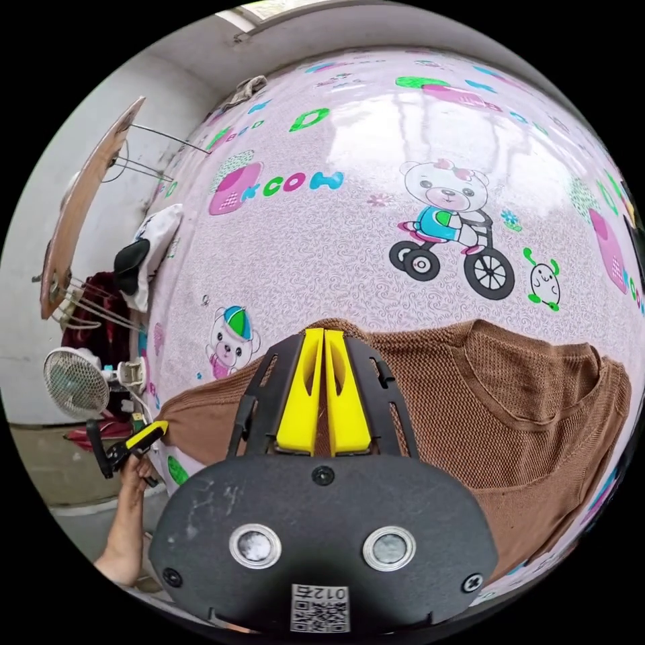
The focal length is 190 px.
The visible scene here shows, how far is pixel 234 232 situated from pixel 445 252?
1.034ft

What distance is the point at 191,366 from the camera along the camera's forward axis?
302 millimetres

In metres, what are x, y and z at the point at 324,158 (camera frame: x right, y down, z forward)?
(0.001, -0.266, 0.224)

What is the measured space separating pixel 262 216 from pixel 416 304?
25.5 centimetres

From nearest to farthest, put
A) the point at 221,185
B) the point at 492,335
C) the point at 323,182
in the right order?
the point at 492,335
the point at 323,182
the point at 221,185

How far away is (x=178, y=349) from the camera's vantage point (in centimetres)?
32.5

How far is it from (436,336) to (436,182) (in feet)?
0.620

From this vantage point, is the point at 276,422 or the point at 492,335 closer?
the point at 276,422

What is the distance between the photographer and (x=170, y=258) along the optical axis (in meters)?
0.381

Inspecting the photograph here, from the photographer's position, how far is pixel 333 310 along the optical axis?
0.203 metres

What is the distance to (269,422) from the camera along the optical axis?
64 mm

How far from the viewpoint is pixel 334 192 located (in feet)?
0.698

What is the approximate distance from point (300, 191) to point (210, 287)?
0.217 m

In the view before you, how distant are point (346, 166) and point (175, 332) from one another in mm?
446

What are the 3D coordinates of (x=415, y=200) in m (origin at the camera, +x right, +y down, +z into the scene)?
(0.107, -0.147, 0.173)

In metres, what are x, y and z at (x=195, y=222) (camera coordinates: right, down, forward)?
(-0.307, -0.251, 0.346)

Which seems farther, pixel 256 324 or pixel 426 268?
pixel 256 324

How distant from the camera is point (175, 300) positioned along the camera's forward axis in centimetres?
34.4

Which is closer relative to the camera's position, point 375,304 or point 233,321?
point 375,304

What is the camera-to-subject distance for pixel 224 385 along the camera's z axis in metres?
0.243

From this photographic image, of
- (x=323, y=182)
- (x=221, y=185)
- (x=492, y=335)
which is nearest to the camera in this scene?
(x=492, y=335)

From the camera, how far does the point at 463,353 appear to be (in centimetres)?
14.7

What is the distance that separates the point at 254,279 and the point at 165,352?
0.322 metres
